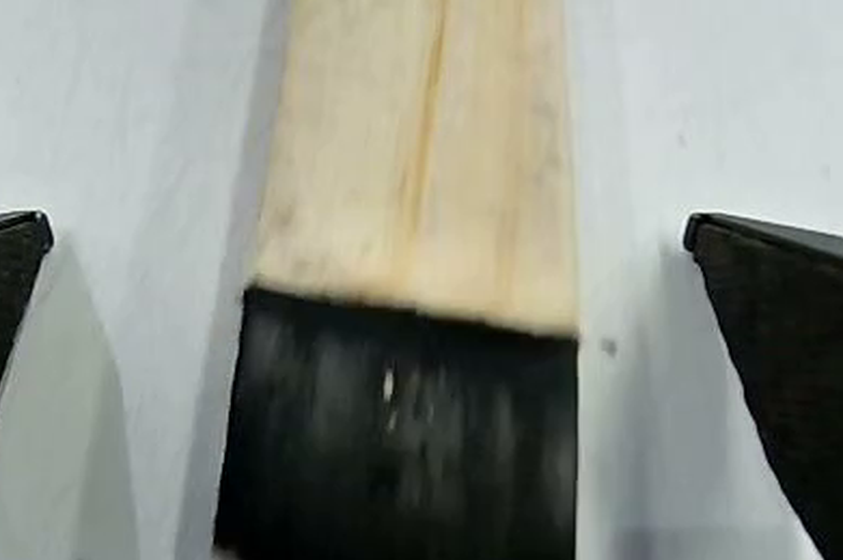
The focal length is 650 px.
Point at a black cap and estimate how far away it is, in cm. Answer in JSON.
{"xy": [399, 453], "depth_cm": 7.8}
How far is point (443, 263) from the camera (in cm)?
8.6
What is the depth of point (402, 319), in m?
0.084
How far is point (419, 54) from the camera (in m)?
0.098
